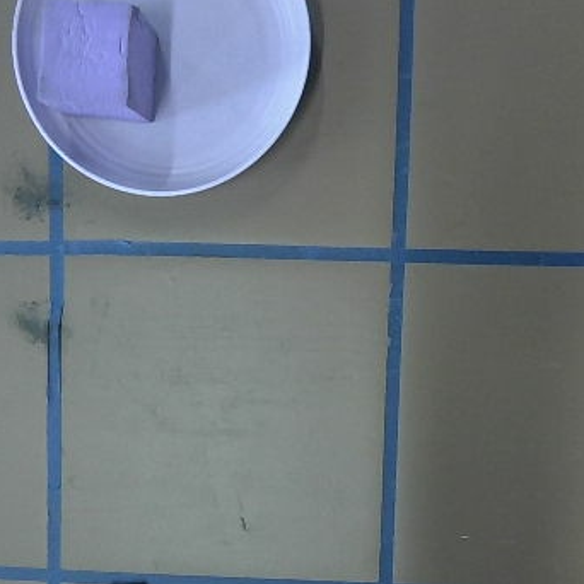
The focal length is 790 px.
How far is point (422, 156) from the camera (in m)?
0.543
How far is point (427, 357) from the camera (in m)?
0.552
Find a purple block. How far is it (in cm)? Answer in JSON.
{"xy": [98, 72], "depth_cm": 48.5}
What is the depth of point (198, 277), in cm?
55.5
